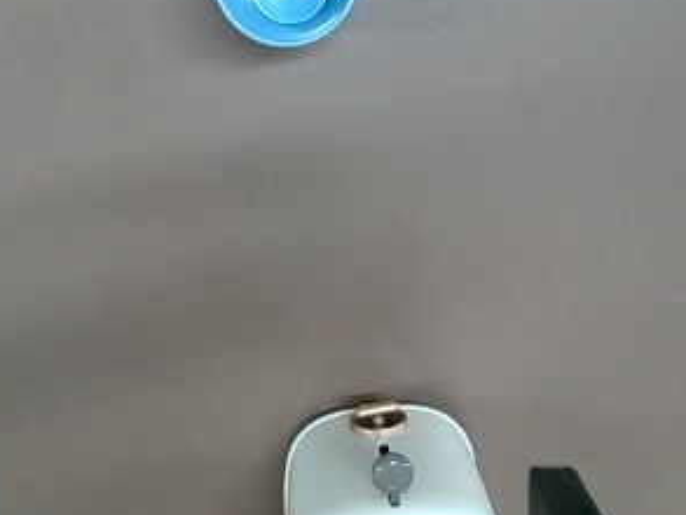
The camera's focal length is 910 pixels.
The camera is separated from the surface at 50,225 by 64.0 centimeters.
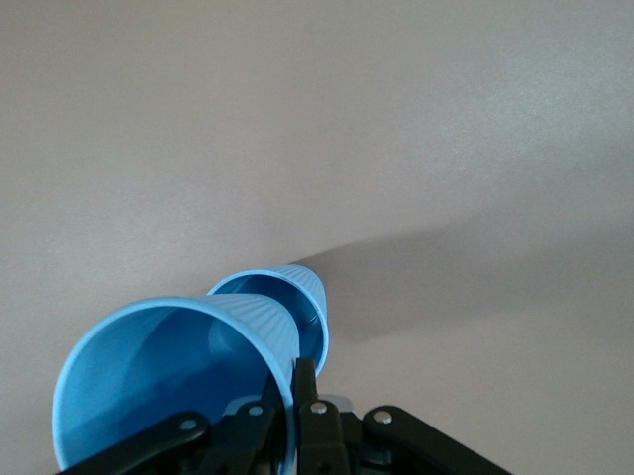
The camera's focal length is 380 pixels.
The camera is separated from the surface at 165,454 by 9.8 centimeters.
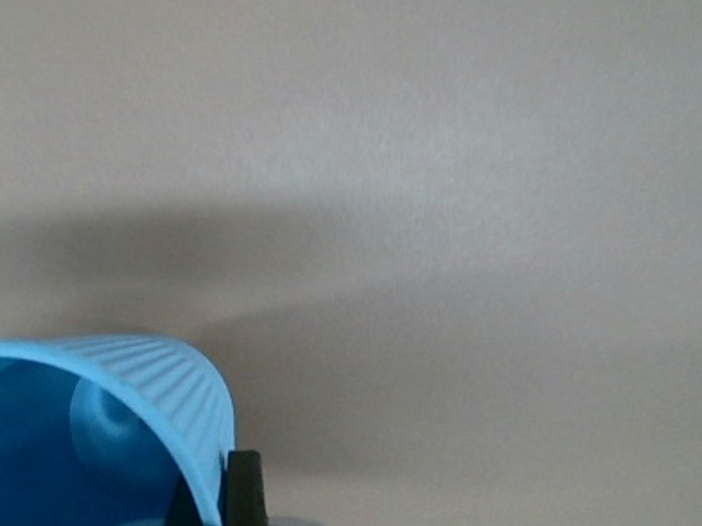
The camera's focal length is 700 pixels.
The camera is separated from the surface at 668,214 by 27.2 centimeters.
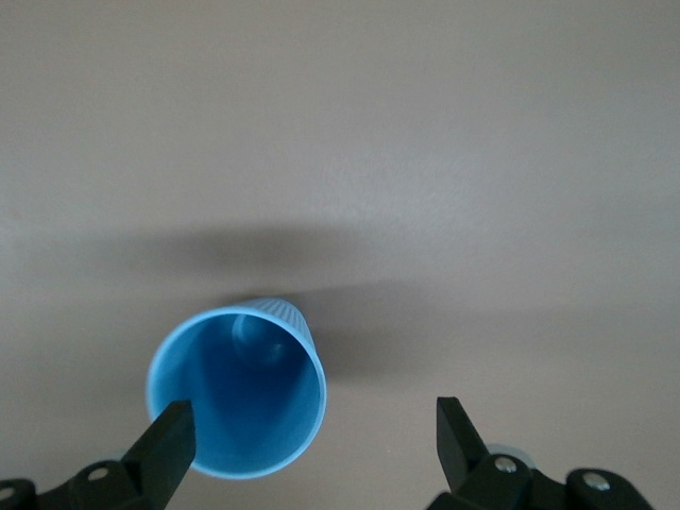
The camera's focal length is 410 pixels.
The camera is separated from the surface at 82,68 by 26.8 centimeters.
